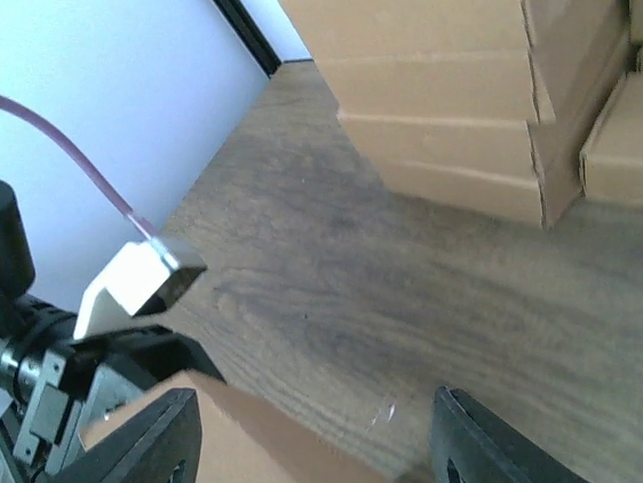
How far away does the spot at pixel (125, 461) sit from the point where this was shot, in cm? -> 6.4 centimeters
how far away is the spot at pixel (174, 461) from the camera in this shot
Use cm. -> 8.5 centimeters
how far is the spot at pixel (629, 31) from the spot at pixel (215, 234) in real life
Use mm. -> 519 millimeters
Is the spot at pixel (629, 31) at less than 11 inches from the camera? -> no
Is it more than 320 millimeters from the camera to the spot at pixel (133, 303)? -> no
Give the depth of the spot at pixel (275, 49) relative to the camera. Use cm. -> 85.9 centimeters
